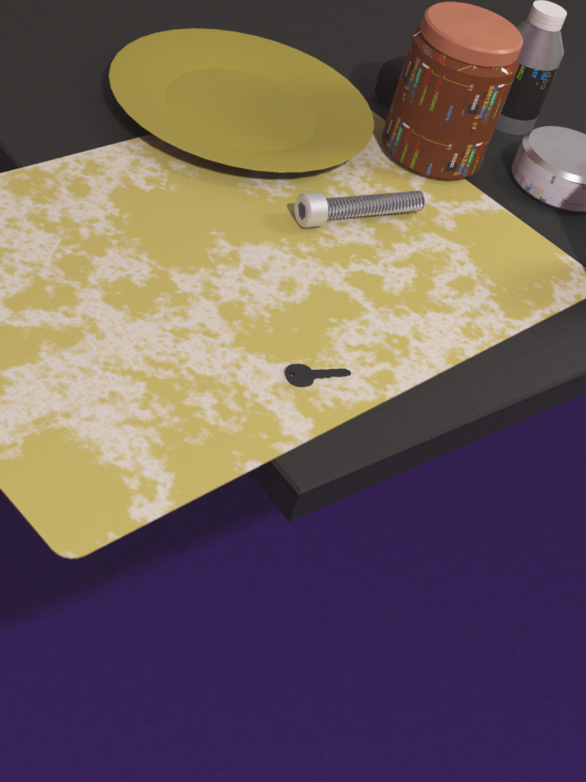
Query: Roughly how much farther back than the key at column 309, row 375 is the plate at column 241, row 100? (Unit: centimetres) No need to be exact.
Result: 23 cm
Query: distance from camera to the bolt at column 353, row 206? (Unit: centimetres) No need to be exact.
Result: 86 cm
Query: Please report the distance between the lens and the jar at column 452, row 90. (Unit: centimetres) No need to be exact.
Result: 89 cm
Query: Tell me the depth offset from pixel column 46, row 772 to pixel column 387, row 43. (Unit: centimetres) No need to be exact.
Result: -35 cm
